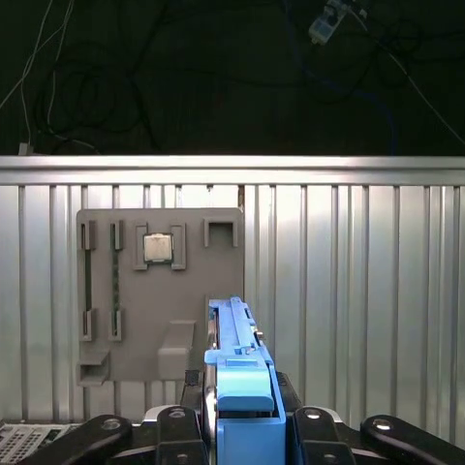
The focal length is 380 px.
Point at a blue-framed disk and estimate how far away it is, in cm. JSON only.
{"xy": [232, 334], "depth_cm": 17.7}
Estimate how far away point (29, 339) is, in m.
0.484
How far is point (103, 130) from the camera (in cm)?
128.8
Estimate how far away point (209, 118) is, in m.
1.289
